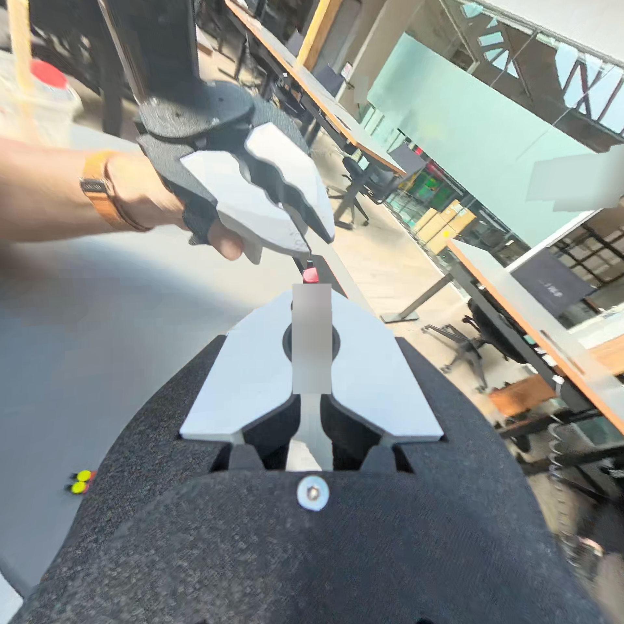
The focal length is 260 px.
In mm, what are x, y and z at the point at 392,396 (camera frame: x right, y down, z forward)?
(22, 23, 73)

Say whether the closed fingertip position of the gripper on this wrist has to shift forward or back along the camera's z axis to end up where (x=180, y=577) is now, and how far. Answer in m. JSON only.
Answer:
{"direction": "back", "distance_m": 0.104}

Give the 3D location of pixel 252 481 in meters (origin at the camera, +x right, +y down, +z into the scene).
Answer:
(-0.012, 0.033, 0.051)

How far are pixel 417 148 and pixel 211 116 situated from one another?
15.903 feet

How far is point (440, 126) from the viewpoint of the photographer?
3.737 metres

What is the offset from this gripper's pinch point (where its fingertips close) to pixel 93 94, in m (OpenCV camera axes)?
(-1.528, -1.511, 1.687)

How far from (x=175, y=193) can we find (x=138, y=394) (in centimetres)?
23.7

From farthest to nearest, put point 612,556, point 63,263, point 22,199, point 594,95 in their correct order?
point 594,95 > point 612,556 > point 63,263 > point 22,199

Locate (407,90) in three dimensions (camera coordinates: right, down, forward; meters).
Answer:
(1.491, -3.450, 4.078)

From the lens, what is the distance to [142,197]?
0.210 metres

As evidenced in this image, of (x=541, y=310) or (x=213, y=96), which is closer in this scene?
(x=213, y=96)

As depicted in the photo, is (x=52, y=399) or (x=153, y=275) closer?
(x=52, y=399)

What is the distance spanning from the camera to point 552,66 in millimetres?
2851

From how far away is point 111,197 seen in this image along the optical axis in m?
0.213

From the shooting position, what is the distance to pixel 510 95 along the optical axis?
3138 mm

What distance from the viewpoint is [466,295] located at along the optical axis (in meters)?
3.686

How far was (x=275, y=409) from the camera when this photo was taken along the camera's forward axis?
0.068m

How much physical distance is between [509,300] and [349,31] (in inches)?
248.31

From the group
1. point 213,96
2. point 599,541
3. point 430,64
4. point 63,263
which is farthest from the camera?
point 430,64

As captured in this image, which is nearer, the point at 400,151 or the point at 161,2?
the point at 161,2

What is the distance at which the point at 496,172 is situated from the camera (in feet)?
10.712

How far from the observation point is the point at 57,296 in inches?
11.95

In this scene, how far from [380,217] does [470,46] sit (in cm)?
235.9

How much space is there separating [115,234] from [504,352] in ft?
7.124

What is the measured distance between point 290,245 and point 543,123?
4330mm

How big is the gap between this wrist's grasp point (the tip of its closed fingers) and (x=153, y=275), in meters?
0.343

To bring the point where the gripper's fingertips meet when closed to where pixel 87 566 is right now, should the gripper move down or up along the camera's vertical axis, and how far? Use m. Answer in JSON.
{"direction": "down", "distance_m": 0.052}
